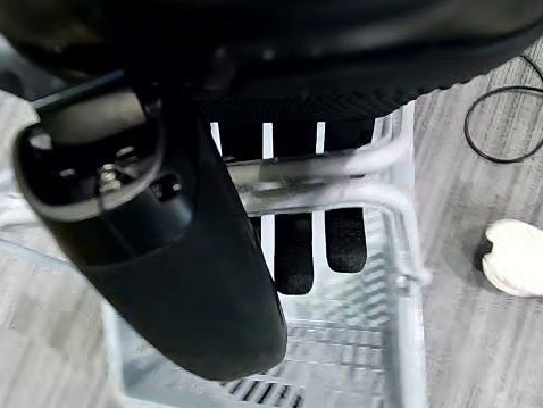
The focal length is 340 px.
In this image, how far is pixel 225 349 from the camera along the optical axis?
0.073 metres

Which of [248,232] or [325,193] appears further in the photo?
[325,193]

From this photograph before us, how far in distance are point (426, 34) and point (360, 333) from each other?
0.380 meters

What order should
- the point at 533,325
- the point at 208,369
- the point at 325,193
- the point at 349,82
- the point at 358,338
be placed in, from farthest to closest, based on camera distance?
the point at 533,325 > the point at 358,338 > the point at 325,193 > the point at 208,369 > the point at 349,82

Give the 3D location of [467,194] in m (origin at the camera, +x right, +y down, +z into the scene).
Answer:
(0.337, -0.014, 0.598)

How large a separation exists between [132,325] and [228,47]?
0.053 metres

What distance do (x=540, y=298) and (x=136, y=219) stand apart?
70.0 centimetres

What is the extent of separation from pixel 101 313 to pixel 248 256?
0.666m

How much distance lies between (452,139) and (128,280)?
2.199ft

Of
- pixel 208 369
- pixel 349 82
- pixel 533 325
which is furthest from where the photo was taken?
pixel 533 325

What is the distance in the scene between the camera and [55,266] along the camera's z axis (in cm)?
64.8

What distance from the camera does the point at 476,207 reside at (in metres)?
0.593

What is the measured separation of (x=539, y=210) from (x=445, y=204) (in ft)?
0.502

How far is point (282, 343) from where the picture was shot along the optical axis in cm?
8.5

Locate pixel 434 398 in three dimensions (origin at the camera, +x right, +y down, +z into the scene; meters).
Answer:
(0.266, 0.318, 0.540)

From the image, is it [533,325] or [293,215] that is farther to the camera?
[533,325]

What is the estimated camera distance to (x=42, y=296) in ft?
2.090

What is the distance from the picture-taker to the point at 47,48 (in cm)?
5.0

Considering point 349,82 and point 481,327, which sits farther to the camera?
point 481,327

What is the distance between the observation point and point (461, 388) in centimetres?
54.0

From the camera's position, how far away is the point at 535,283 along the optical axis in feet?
1.716

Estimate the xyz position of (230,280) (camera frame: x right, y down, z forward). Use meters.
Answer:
(-0.008, 0.014, 0.063)

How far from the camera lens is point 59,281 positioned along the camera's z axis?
641 mm
